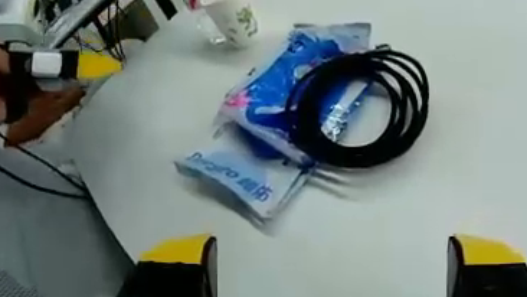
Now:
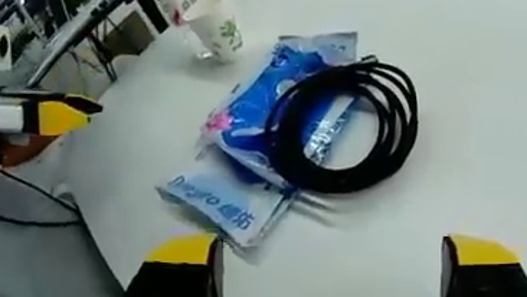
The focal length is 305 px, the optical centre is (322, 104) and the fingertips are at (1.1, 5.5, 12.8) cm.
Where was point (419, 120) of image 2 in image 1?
[430, 107]
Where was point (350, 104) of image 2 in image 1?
[364, 89]
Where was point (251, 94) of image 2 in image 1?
[268, 76]
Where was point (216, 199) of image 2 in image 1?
[235, 173]
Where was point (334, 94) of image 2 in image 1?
[348, 80]
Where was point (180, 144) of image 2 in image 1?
[197, 122]
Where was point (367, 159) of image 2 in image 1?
[381, 138]
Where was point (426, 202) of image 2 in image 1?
[435, 181]
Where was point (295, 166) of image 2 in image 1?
[313, 143]
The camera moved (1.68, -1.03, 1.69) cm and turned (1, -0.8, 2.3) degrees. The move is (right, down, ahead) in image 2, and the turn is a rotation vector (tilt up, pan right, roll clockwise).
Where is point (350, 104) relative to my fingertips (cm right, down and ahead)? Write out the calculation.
Same point in image 1: (364, 89)
Lens distortion: small
Without the rotation = (364, 89) rotated by (-1, 0.8, -2.3) degrees = (368, 93)
Parallax in x = 368 − 350 = 18 px
Pixels from centre = 368 − 322 = 46 px
Depth = (focal length × move right − pixels from centre × move ahead) / parallax = (305 × 1.68 − 46 × 1.69) / 18 = (512.4 − 77.74) / 18 = 434.66 / 18 = 24.1 cm
Right of the camera = (x − centre x) × depth / focal length = (350 − 322) × 24.1 / 305 = 2.2 cm
Down from the camera = (y − centre y) × depth / focal length = (104 − 104) × 24.1 / 305 = 0.0 cm
Offset = (right, down, depth) − fingertips = (2.2, 0.0, 24.1) − (1.1, 5.5, 12.8) = (1.1, -5.5, 11.3) cm
If I closed now, would that point be between the fingertips? no
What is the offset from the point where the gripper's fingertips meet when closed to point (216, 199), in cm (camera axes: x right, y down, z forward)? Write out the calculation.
Same point in image 1: (235, 173)
Lens distortion: too large to triangulate
Estimated depth ≈ 21.4 cm
Right of the camera ≈ -8.0 cm
Down from the camera ≈ 7.3 cm
Offset = (right, down, depth) − fingertips = (-8.0, 7.3, 21.4) − (1.1, 5.5, 12.8) = (-9.1, 1.8, 8.6) cm
If I closed now, would that point be between the fingertips? no
